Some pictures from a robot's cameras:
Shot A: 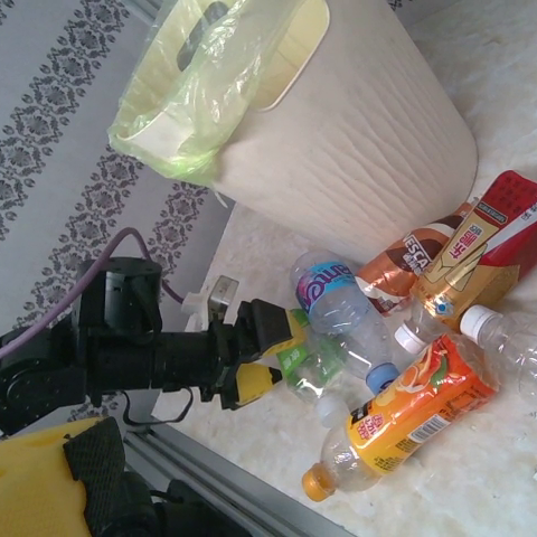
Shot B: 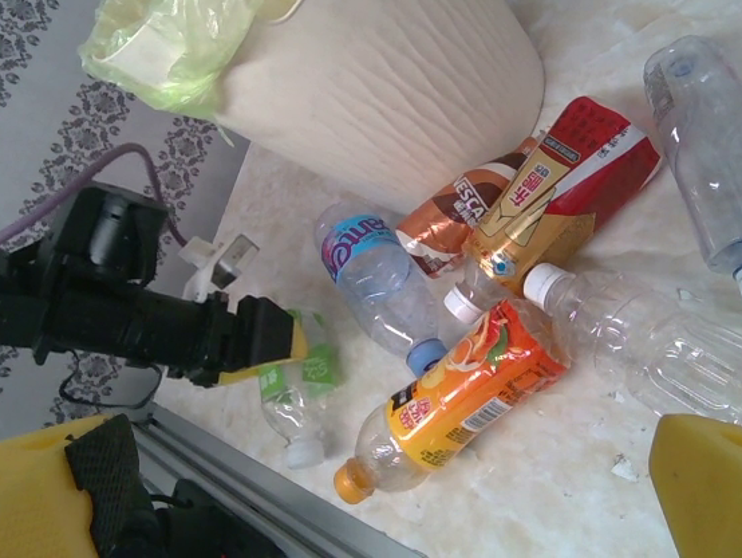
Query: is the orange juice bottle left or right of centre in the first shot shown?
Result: Right
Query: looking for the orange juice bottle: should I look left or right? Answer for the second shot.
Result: Right
